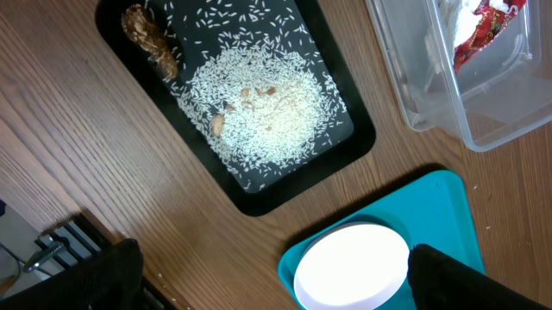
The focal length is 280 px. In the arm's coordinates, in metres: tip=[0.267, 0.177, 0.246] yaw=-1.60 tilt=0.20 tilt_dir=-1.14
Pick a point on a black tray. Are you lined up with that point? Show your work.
Black tray: at (255, 203)
Where the gripper would land: (238, 109)
Error right in the image ≈ 0.018 m
Error up in the image ≈ -0.124 m
Image right, in the arm's axes = (cos(yaw), sin(yaw)) = (cos(-1.60), sin(-1.60)) = (-0.029, -1.000)
Image up, in the arm's axes = (-sin(yaw), cos(yaw)) = (1.000, -0.029)
Move = error right × image right + error up × image up = 0.018 × (-0.029, -1.000) + (-0.124) × (1.000, -0.029) = (-0.125, -0.014) m
New position = tip + move = (0.267, 0.177) + (-0.125, -0.014) = (0.142, 0.163) m
Length of the move = √((-0.125)² + (-0.014)²) = 0.126 m
Lined up (within 0.02 m)? 0.126 ≥ 0.02, so no
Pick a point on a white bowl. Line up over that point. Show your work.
White bowl: at (354, 265)
Where the gripper would land: (238, 109)
Error right in the image ≈ 0.174 m
Error up in the image ≈ -0.258 m
Image right, in the arm's axes = (cos(yaw), sin(yaw)) = (cos(-1.60), sin(-1.60)) = (-0.029, -1.000)
Image up, in the arm's axes = (-sin(yaw), cos(yaw)) = (1.000, -0.029)
Move = error right × image right + error up × image up = 0.174 × (-0.029, -1.000) + (-0.258) × (1.000, -0.029) = (-0.263, -0.167) m
New position = tip + move = (0.267, 0.177) + (-0.263, -0.167) = (0.004, 0.010) m
Length of the move = √((-0.263)² + (-0.167)²) = 0.312 m
Lined up to begin with (within 0.02 m)? 0.312 ≥ 0.02, so no
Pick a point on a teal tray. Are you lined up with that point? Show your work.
Teal tray: at (424, 211)
Where the gripper would land: (238, 109)
Error right in the image ≈ 0.281 m
Error up in the image ≈ -0.168 m
Image right, in the arm's axes = (cos(yaw), sin(yaw)) = (cos(-1.60), sin(-1.60)) = (-0.029, -1.000)
Image up, in the arm's axes = (-sin(yaw), cos(yaw)) = (1.000, -0.029)
Move = error right × image right + error up × image up = 0.281 × (-0.029, -1.000) + (-0.168) × (1.000, -0.029) = (-0.176, -0.276) m
New position = tip + move = (0.267, 0.177) + (-0.176, -0.276) = (0.091, -0.099) m
Length of the move = √((-0.176)² + (-0.276)²) = 0.327 m
Lined up (within 0.02 m)? 0.327 ≥ 0.02, so no
